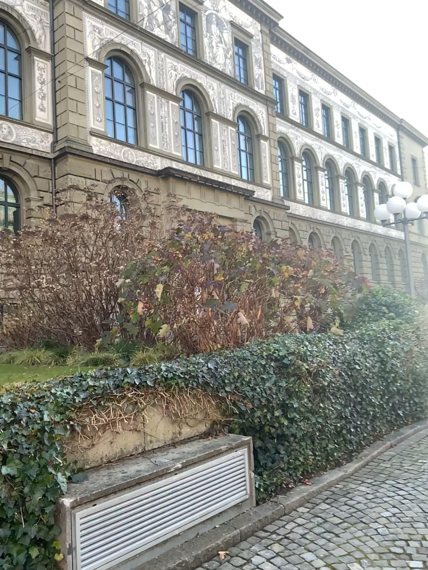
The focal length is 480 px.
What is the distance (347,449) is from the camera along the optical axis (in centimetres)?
493

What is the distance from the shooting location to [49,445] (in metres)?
2.73

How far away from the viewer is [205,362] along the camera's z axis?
4.17m

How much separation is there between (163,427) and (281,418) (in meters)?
1.23

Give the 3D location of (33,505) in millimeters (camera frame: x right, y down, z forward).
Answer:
(-970, 1225, 2566)

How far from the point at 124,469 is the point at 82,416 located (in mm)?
449

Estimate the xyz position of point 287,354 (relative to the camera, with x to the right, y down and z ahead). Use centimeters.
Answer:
(76, 77, 484)

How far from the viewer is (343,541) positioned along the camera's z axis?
3293 mm

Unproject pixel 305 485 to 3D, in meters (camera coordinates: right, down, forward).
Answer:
(0.83, 1.85, 4.25)

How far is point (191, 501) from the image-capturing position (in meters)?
3.39

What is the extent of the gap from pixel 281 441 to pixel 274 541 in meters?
1.21

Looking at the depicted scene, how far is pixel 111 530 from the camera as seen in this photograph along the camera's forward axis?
2850mm

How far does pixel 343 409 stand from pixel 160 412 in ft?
7.18

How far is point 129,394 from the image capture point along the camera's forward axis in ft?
11.4

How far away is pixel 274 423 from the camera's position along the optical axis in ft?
14.4

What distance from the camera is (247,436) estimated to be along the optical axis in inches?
165
